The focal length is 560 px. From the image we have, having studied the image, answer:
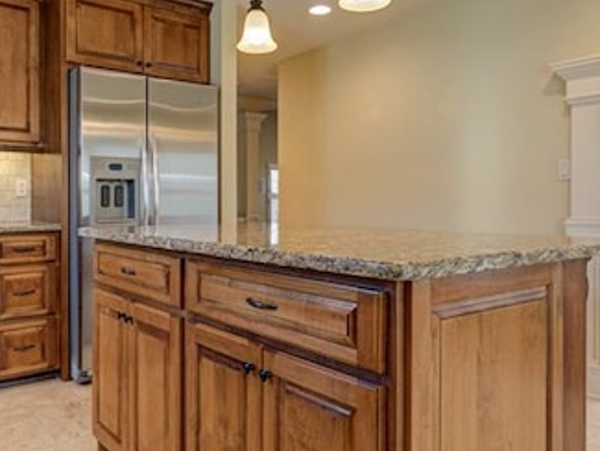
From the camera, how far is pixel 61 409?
279 cm

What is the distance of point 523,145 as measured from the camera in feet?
11.5

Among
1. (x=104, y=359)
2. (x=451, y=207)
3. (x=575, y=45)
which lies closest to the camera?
(x=104, y=359)

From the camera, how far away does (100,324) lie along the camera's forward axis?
212cm

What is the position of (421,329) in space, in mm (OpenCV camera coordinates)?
(223, 192, 1063)

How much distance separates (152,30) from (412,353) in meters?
3.09

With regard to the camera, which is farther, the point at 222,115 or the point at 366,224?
the point at 366,224

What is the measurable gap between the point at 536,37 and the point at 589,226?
1161mm

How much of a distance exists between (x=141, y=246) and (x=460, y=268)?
1099mm

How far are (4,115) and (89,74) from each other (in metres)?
0.57

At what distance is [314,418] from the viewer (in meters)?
1.22

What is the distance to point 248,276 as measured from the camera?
1.37m

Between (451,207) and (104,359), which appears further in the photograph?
(451,207)

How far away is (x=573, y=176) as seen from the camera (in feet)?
10.6

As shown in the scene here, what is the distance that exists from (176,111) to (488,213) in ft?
6.96

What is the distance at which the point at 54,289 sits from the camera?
3.20 m

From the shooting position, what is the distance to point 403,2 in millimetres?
3892

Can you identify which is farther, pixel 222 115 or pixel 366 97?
pixel 366 97

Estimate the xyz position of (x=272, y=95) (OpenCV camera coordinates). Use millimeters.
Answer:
(-384, -1732, 7360)

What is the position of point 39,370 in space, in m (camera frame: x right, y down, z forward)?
(-1.52, 0.84, 3.17)

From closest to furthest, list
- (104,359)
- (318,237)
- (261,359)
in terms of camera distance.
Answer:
(261,359), (318,237), (104,359)

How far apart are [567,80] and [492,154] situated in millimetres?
638

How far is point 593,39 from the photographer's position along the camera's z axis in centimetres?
313
